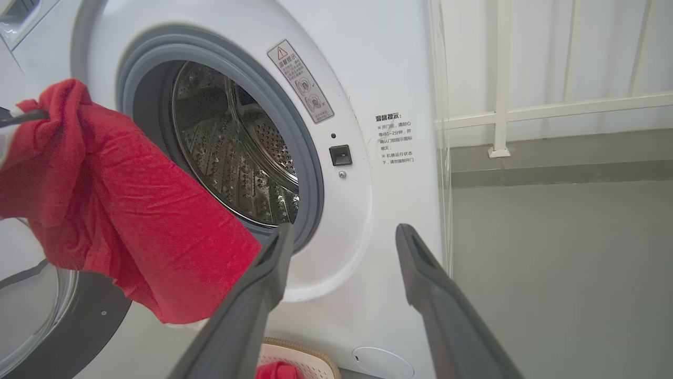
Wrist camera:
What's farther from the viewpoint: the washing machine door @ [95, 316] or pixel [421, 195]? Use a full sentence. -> Looking at the washing machine door @ [95, 316] and pixel [421, 195], the one further back is the washing machine door @ [95, 316].
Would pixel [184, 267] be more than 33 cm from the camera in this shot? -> No.
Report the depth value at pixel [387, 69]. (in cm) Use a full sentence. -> Pixel [387, 69] sits 19.4 cm from the camera.
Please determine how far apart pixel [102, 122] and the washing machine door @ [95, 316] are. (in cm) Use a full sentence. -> The Euclidean distance from pixel [102, 122] to the washing machine door @ [95, 316] measures 37.8 cm.
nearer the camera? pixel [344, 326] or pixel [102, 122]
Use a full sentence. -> In this photo, of pixel [344, 326] and pixel [102, 122], the one closer to the camera is pixel [102, 122].
